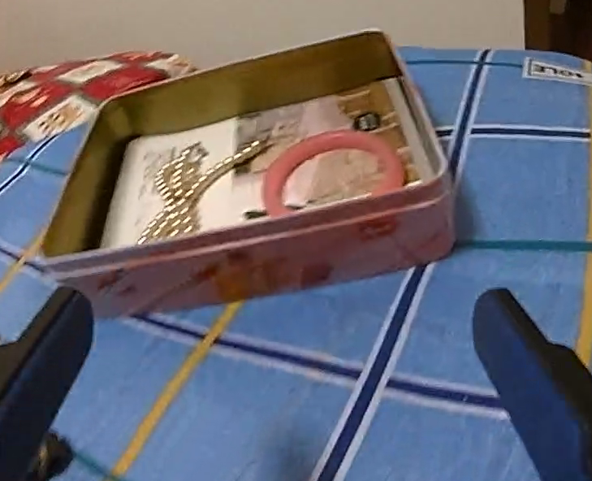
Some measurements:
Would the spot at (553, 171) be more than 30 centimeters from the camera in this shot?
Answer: No
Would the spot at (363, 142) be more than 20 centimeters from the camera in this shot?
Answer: Yes
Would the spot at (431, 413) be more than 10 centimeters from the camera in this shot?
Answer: Yes
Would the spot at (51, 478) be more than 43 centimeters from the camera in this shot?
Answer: No
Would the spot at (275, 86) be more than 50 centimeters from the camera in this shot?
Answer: No
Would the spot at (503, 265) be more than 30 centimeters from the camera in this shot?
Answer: No
